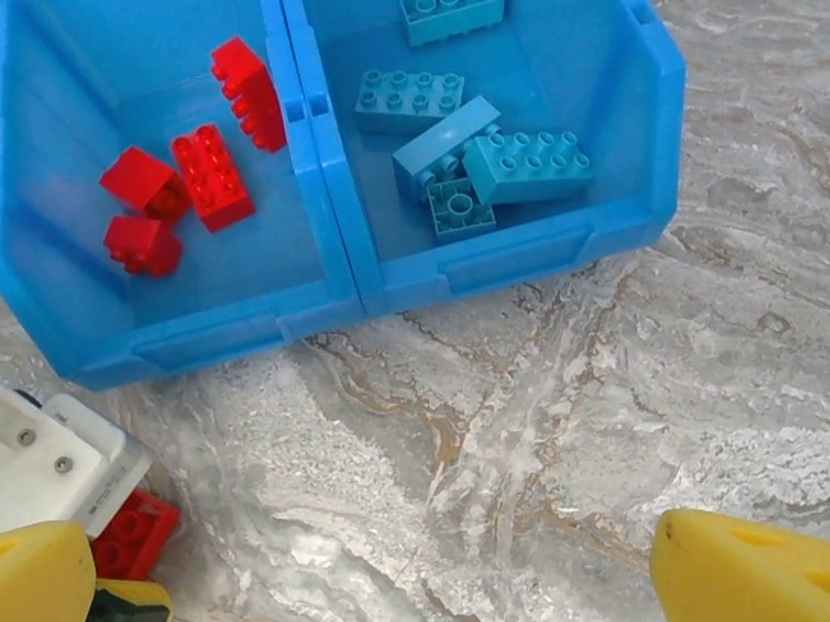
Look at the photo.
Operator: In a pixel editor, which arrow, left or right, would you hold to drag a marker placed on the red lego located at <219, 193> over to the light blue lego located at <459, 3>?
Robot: right
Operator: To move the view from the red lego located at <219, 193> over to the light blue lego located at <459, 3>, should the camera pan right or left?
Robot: right
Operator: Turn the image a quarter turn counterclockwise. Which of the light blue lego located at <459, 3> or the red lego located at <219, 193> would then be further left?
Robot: the light blue lego
